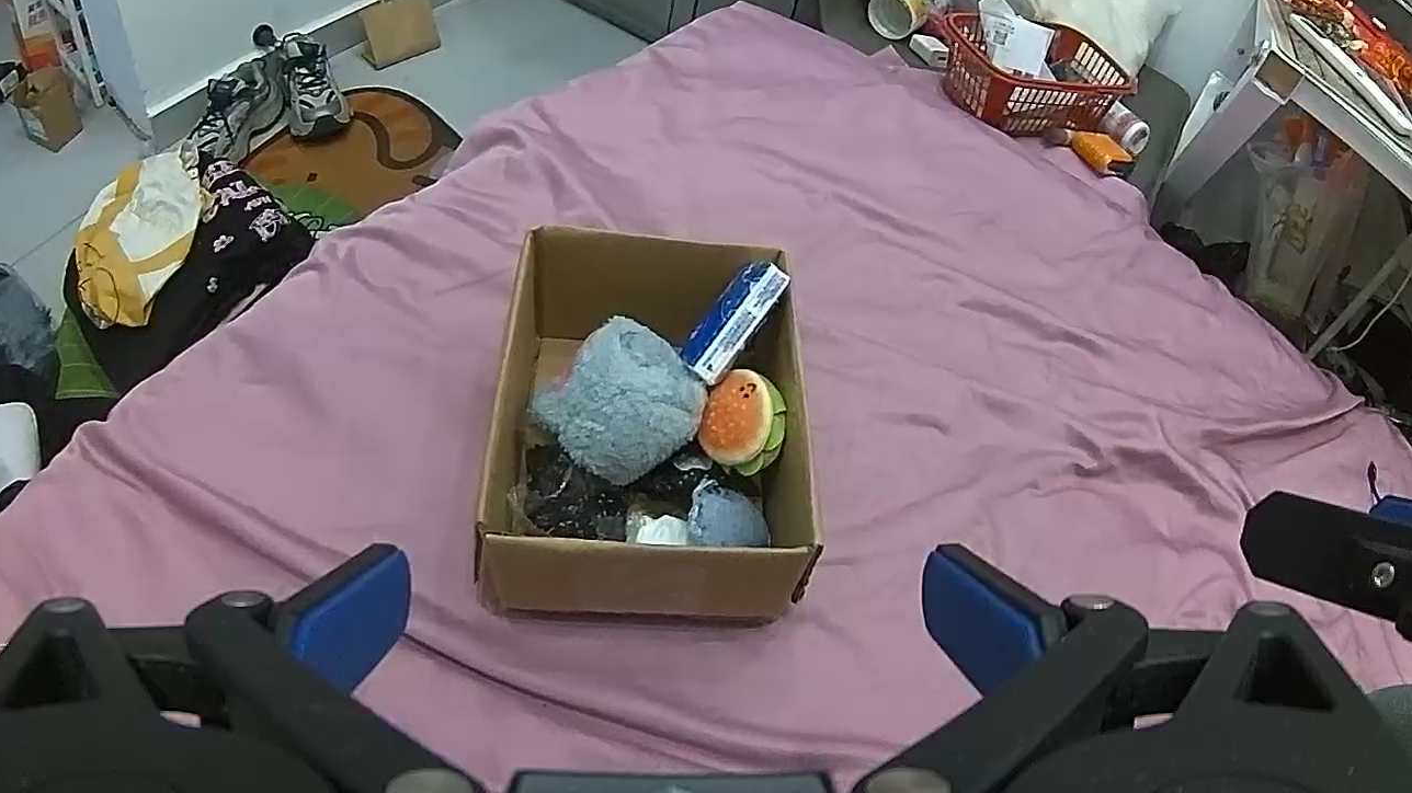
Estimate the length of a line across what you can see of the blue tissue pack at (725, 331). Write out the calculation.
Actual span ≈ 7.4 cm
Opposite edges: (694, 373), (775, 265)
Span in the image = √((775 - 694)² + (373 - 265)²) = 135 px
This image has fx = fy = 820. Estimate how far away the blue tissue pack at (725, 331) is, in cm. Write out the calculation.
Distance = focal length · actual span / span in the image = 820 · 7.4 / 135 = 44.9 cm
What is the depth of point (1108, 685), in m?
0.076
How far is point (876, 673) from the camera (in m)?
0.412
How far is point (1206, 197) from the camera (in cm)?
106.3
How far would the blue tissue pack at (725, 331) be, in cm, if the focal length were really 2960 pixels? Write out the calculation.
Distance = focal length · actual span / span in the image = 2960 · 7.4 / 135 = 162.3 cm
